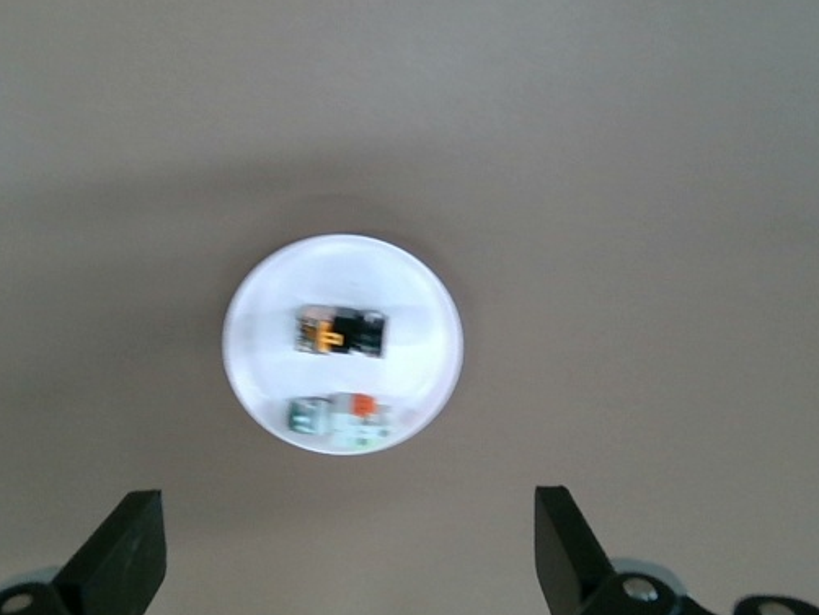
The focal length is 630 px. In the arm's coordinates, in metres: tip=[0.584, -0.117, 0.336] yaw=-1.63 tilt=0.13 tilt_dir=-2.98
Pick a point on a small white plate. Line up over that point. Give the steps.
Small white plate: at (348, 271)
Going straight down, the gripper lands at: (359, 245)
Error right in the image ≈ -0.009 m
Error up in the image ≈ -0.022 m
Image right, in the arm's axes = (cos(yaw), sin(yaw)) = (cos(-1.63), sin(-1.63)) = (-0.059, -0.998)
Image up, in the arm's axes = (-sin(yaw), cos(yaw)) = (0.998, -0.059)
Move = error right × image right + error up × image up = -0.009 × (-0.059, -0.998) + (-0.022) × (0.998, -0.059) = (-0.021, 0.010) m
Goal = tip + move = (0.584, -0.117) + (-0.021, 0.010) = (0.563, -0.107) m
Distance to move = √((-0.021)² + 0.010²) = 0.023 m
Lined up before moving (within 0.02 m)? 0.023 ≥ 0.02, so no
